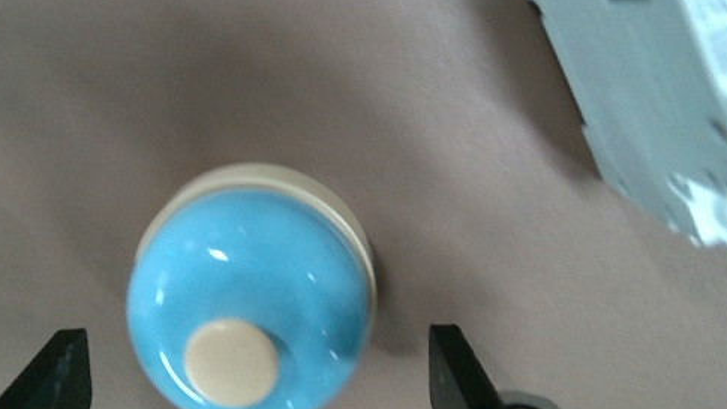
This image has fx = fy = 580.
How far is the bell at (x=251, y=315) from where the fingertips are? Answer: 4.5 centimetres
